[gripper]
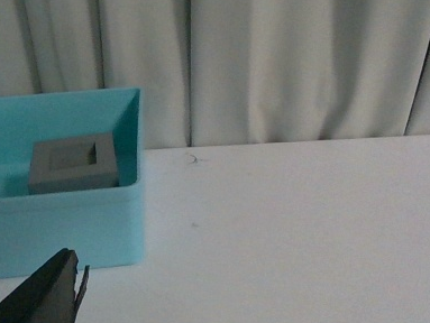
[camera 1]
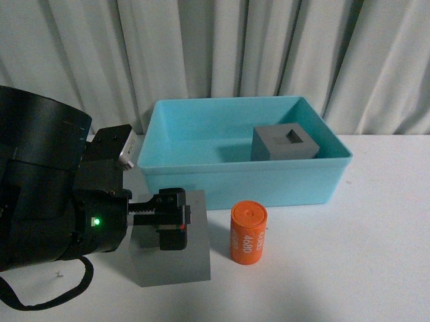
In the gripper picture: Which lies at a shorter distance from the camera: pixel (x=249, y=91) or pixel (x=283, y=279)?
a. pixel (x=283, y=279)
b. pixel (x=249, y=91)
a

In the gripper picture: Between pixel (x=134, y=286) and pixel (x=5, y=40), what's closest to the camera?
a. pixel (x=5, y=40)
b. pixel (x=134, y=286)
b

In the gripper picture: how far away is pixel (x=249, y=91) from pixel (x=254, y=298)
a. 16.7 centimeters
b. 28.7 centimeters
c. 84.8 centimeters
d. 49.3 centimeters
b

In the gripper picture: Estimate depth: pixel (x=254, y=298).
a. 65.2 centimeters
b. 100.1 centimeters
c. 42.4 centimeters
c

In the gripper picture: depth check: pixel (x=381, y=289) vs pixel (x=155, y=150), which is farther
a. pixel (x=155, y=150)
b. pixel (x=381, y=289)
a

